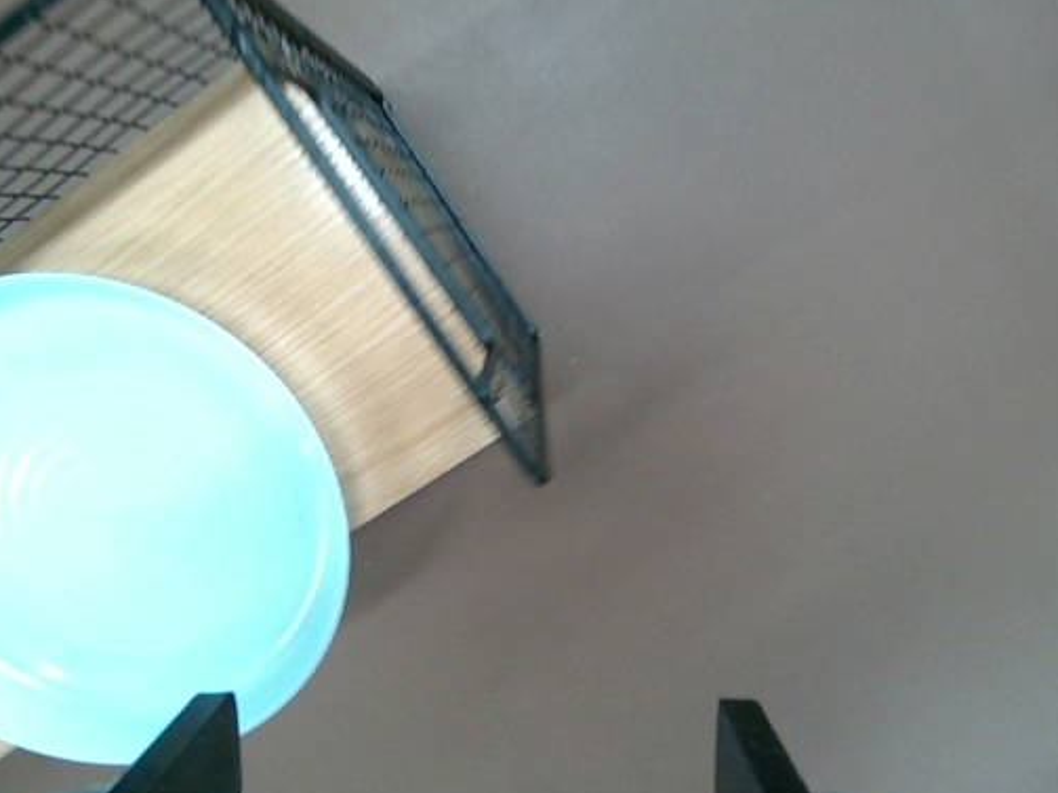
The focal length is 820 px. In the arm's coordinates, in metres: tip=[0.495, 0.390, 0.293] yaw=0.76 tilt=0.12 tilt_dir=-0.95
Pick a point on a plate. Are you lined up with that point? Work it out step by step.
Plate: at (106, 516)
Spot straight below the gripper: (523, 407)
Error right in the image ≈ -0.150 m
Error up in the image ≈ -0.004 m
Image right, in the arm's axes = (cos(yaw), sin(yaw)) = (cos(0.76), sin(0.76)) = (0.725, 0.689)
Image up, in the arm's axes = (-sin(yaw), cos(yaw)) = (-0.689, 0.725)
Move = error right × image right + error up × image up = -0.150 × (0.725, 0.689) + (-0.004) × (-0.689, 0.725) = (-0.106, -0.106) m
New position = tip + move = (0.495, 0.390) + (-0.106, -0.106) = (0.389, 0.284) m
Length of the move = √((-0.106)² + (-0.106)²) = 0.150 m
Lined up (within 0.02 m)? 0.150 ≥ 0.02, so no
